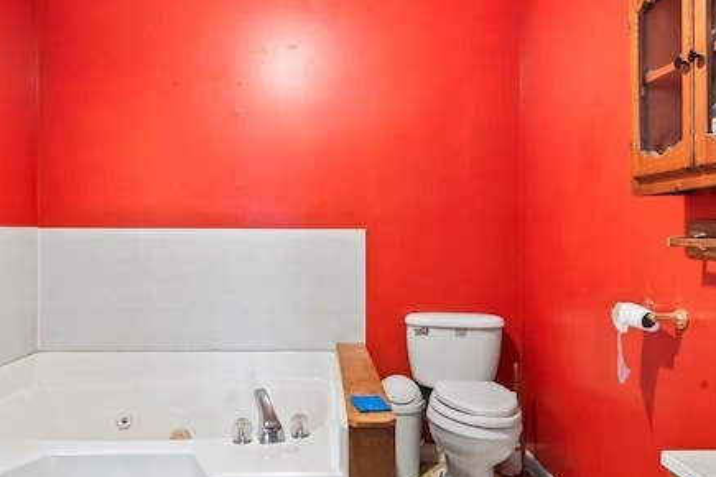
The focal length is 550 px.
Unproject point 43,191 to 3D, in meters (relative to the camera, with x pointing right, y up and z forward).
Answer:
(-1.57, 0.23, 2.64)

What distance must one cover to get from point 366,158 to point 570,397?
1.42 m

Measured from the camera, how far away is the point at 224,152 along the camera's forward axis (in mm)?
2716

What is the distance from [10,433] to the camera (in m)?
2.17

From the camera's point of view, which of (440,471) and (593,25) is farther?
(440,471)

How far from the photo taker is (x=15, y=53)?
2438 mm

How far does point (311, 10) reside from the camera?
2745 mm

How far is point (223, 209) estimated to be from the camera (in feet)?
8.92

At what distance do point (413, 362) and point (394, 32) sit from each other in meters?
1.66

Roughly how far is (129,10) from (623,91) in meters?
2.28

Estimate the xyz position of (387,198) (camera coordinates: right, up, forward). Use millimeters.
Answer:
(146, 206, 2803)

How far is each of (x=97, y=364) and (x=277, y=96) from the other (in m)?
1.59

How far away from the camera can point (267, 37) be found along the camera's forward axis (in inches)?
107

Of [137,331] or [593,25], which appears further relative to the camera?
[137,331]

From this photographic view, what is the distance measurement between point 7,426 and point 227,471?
1.19 metres

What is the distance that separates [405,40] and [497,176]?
84cm

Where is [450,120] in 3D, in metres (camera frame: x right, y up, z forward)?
(0.47, 0.60, 2.82)

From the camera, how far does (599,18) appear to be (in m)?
2.04

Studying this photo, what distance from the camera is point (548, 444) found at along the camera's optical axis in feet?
8.23

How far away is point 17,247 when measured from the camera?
8.00 feet
